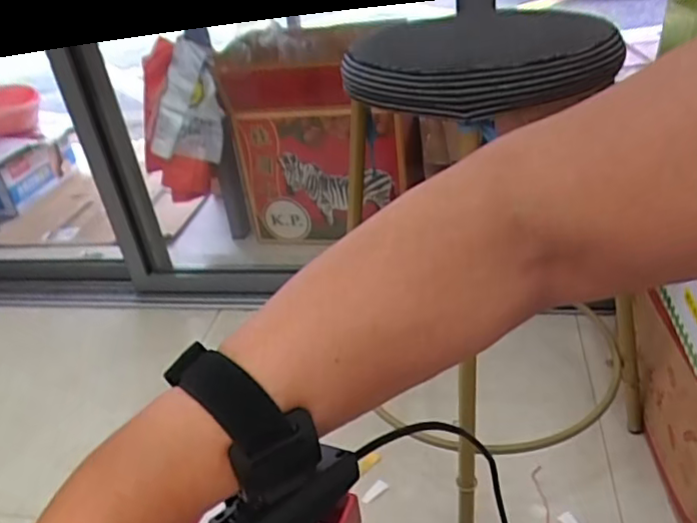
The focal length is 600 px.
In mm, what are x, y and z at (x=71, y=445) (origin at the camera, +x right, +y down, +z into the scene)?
(-517, 343, 1125)

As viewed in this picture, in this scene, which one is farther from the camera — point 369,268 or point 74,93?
point 74,93

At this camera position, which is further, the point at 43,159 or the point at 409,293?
the point at 43,159

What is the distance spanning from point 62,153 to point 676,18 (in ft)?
6.72

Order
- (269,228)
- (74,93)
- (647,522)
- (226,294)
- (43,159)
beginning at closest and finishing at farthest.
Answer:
(647,522) < (74,93) < (226,294) < (269,228) < (43,159)

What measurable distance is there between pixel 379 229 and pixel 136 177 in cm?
126.5

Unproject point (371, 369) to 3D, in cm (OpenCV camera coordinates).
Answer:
(0.9, 4.5, 25.2)

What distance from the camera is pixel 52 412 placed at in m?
1.15

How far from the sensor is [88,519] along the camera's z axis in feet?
0.70

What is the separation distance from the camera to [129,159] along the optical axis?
1.37 meters

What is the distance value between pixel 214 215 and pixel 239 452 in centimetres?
166.5

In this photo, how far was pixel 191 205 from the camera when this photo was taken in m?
1.81

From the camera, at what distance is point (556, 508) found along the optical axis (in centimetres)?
88.6

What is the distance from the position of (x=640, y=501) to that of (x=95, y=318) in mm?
1159

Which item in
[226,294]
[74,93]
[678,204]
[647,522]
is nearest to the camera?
[678,204]

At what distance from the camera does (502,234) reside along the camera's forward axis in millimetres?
270

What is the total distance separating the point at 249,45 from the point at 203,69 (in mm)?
211

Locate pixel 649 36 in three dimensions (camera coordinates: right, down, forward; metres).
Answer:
(0.819, -0.612, 1.640)

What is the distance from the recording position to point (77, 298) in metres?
1.54

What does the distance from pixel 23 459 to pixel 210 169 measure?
78.7 centimetres

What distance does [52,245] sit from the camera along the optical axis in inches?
68.26

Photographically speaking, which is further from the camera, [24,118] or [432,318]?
[24,118]

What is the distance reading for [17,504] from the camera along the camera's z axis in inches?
40.32
